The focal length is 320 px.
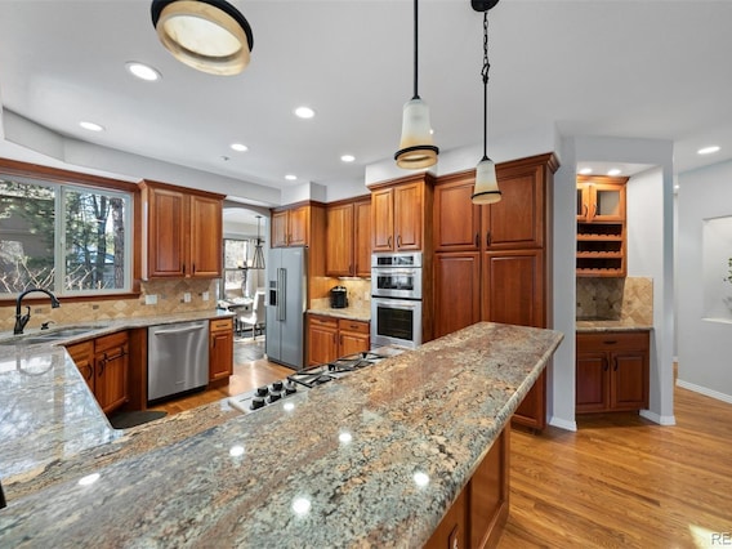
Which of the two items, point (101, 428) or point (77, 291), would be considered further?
point (77, 291)

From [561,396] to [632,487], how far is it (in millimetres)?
896

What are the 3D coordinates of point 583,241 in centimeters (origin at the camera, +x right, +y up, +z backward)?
(249, 38, -348)

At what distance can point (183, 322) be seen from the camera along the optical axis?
11.9 ft

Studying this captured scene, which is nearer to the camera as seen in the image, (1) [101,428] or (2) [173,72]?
(1) [101,428]

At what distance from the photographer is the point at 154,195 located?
12.1 feet

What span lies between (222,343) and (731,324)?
589cm

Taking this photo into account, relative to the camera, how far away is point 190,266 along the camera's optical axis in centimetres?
395

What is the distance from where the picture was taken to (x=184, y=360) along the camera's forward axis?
3.63 metres

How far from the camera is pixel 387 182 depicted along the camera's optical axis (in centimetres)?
358

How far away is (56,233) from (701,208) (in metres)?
7.18

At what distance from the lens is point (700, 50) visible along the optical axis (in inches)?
69.0

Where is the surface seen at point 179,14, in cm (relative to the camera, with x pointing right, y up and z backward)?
(-42, 60, -75)

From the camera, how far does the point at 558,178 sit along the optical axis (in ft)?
9.67

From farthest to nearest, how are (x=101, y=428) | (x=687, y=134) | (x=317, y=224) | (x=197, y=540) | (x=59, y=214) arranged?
(x=317, y=224) > (x=59, y=214) > (x=687, y=134) > (x=101, y=428) > (x=197, y=540)

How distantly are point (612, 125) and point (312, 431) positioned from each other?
346 cm

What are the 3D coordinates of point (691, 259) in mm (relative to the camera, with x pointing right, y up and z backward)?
(3992, 182, -3659)

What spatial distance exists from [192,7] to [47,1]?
160 cm

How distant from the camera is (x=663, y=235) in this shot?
2.96 m

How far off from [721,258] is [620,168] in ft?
6.34

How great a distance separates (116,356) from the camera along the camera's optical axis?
3.18 metres

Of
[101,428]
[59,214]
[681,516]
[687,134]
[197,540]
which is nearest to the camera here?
[197,540]

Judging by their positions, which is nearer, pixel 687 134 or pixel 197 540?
pixel 197 540
